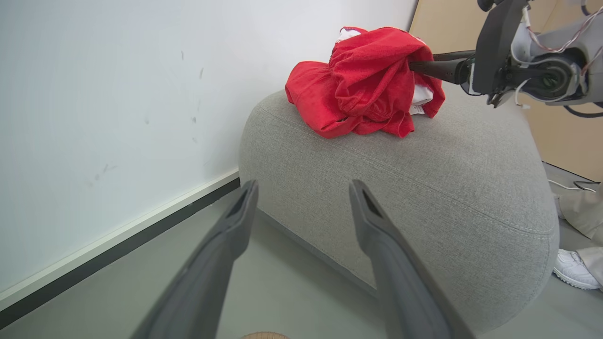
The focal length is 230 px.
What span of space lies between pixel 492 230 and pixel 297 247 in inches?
15.27

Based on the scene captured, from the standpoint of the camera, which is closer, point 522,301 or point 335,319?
point 522,301

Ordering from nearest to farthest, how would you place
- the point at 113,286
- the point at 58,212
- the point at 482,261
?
the point at 482,261 < the point at 58,212 < the point at 113,286

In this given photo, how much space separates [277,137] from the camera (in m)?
0.394

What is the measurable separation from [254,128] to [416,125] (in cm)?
28.0

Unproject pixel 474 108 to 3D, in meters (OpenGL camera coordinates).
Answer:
(0.360, 0.150, -0.466)

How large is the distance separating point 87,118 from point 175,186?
0.701 feet

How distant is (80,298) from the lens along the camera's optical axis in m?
0.385

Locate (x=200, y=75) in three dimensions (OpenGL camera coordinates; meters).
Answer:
(-0.201, 0.203, -0.437)

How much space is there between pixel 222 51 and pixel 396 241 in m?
0.506

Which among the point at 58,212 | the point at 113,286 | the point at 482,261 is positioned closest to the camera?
the point at 482,261

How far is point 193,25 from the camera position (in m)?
0.385

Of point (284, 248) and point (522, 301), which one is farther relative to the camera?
point (284, 248)

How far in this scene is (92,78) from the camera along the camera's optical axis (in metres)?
0.306

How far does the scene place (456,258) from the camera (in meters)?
0.291

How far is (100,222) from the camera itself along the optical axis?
40.0 cm

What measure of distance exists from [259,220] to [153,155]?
28.6cm

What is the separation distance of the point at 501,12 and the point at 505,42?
26mm

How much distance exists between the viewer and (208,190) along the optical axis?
0.573 metres

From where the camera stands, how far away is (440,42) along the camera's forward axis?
41.80 inches

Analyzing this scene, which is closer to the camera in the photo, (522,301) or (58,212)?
(522,301)

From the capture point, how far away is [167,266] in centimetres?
46.4

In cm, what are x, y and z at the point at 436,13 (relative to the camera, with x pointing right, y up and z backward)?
(62.2, 77.3, -101.9)
